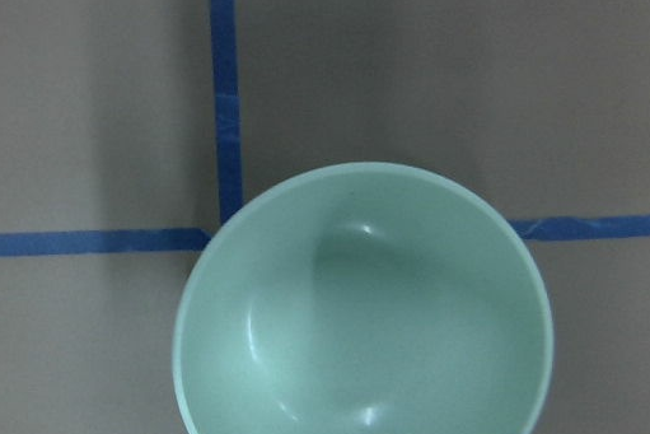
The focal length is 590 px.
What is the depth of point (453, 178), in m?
0.256
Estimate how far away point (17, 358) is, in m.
0.252
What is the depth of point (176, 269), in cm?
25.2
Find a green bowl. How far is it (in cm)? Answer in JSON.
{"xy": [364, 334], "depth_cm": 25.7}
